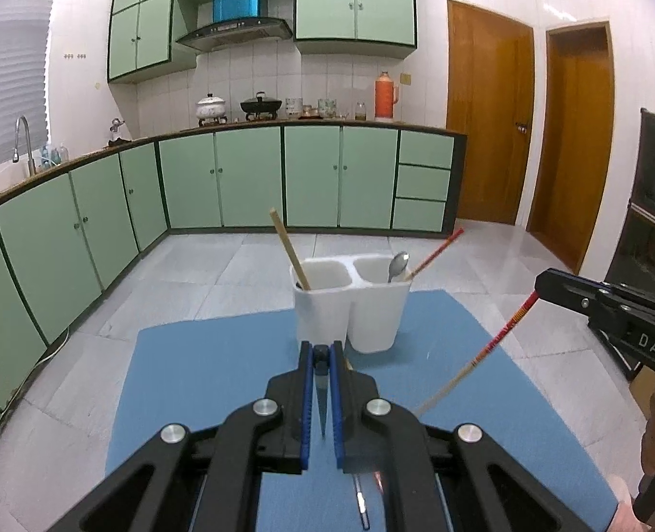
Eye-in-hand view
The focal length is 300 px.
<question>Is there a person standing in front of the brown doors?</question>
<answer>No, nobody is there.</answer>
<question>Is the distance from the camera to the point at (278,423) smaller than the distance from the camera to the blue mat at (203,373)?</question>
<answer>yes</answer>
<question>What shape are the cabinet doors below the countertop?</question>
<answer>Rectangular</answer>
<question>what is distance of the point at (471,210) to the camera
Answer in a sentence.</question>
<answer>It's about 97.1 inches away.</answer>
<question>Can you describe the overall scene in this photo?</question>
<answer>A black gripper reaches over a blue surface where a white utensil holder stands with a few sticks and a spoon in or near it. Behind it is a kitchen with light green cabinets, a dark countertop holding pots, and a pale tiled floor. Two brown doors are at the back right.</answer>
